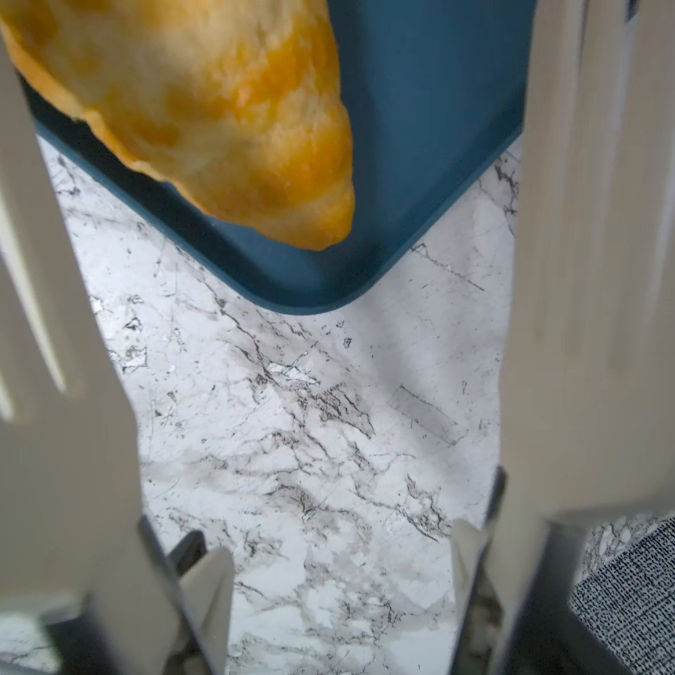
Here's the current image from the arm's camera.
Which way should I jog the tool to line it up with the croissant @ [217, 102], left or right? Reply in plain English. Easy: left.
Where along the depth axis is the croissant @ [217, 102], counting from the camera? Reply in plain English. Looks like 0.080 m.
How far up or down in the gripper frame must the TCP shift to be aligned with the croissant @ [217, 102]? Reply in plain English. Approximately 0.091 m up.
